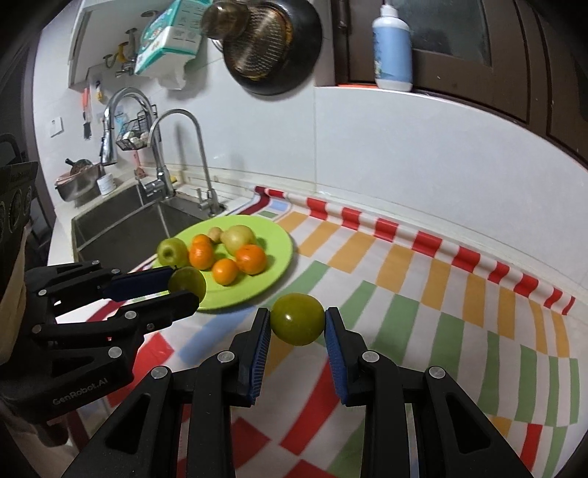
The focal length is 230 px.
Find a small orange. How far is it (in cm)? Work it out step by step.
Position in the image: (250, 257)
Opposite edges: (244, 245), (258, 273)
Size in pixels = √((258 − 244)² + (273 − 245)²) = 31 px
Physical size ≈ 4.1 cm
Depth = focal length × physical size / size in pixels = 230 × 4.1 / 31 = 30.4 cm
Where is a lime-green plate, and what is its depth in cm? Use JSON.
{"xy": [274, 239], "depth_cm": 35.9}
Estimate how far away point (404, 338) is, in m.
0.222
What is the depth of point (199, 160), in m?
0.603
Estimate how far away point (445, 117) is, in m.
0.224
